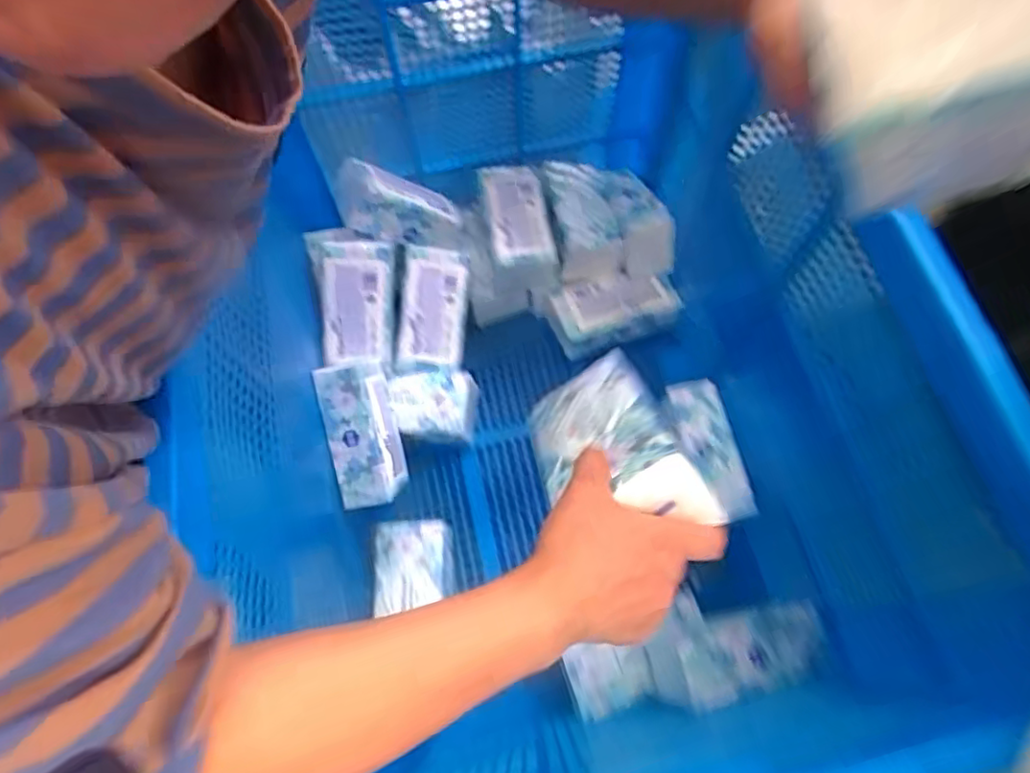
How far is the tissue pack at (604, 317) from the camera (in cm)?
91.2
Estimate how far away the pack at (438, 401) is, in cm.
86.9
